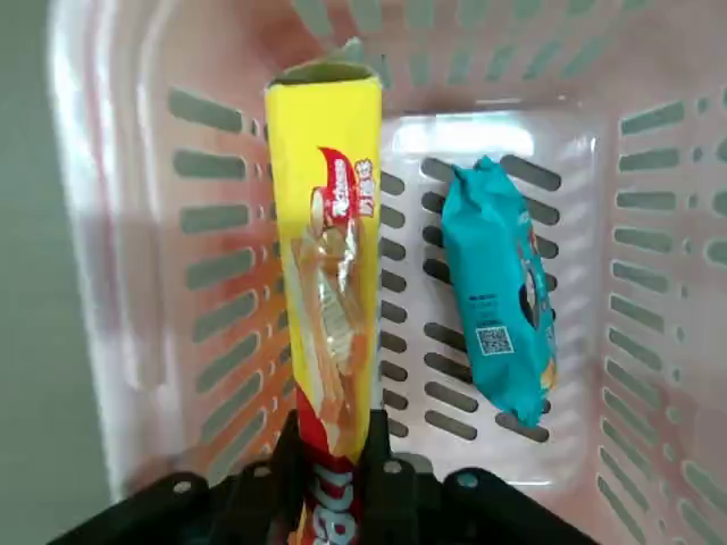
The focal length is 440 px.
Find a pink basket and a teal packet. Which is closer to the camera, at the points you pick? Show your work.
Pink basket: pixel (102, 284), depth ≈ 10.4 cm
Teal packet: pixel (502, 302), depth ≈ 19.8 cm
Compare the depths: 10.4 < 19.8
Closer: pink basket
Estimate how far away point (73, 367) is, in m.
0.29
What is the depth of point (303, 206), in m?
0.12
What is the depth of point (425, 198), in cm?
23.9
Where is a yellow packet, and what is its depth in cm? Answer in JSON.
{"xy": [327, 295], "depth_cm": 12.3}
